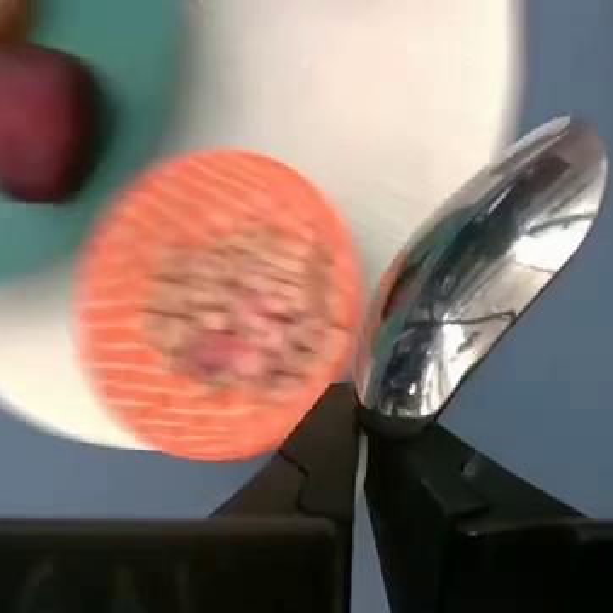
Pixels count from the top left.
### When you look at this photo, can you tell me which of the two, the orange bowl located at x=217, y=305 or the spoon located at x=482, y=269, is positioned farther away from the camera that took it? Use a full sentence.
When the orange bowl located at x=217, y=305 and the spoon located at x=482, y=269 are compared by camera distance, the farther is the orange bowl.

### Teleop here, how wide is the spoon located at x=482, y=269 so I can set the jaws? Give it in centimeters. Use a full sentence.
The spoon located at x=482, y=269 is approximately 2.0 cm in width.

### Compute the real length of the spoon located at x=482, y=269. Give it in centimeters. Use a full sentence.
The overall length of the spoon located at x=482, y=269 works out to 5.4 cm.

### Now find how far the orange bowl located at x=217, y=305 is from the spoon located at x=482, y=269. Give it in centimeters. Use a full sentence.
The spoon located at x=482, y=269 and the orange bowl located at x=217, y=305 sit about 14.3 cm from each other.

